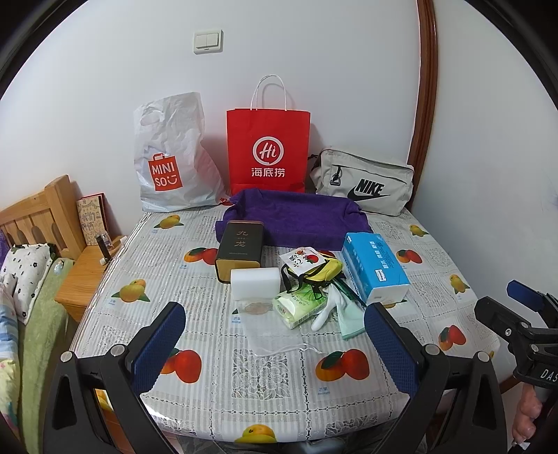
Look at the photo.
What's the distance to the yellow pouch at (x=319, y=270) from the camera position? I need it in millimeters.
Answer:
Roughly 351 millimeters.
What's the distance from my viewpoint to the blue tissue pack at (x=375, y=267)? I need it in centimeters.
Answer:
35.5 centimeters or so.
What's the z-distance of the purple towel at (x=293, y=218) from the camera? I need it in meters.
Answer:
Roughly 0.569 meters from the viewpoint.
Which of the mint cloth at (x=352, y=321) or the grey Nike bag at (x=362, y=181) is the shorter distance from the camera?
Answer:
The closer one is the mint cloth.
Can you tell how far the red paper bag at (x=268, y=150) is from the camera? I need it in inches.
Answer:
Depth: 21.8 inches.
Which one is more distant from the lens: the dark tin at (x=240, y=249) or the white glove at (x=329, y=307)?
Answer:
That would be the dark tin.
